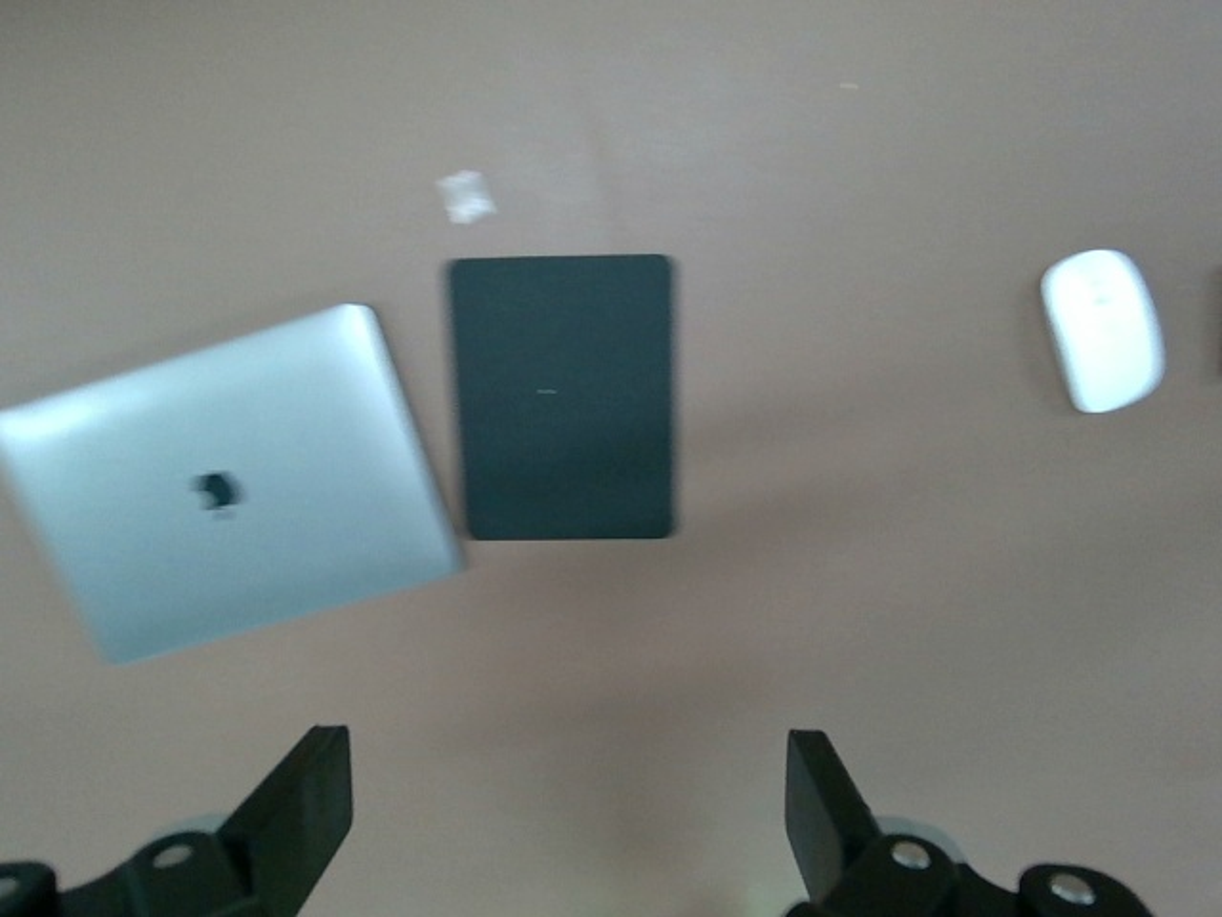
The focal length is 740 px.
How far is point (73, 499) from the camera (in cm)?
55.1
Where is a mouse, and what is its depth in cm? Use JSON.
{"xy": [1104, 329], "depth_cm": 49.6}
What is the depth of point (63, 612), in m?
0.587
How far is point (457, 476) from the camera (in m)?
0.554
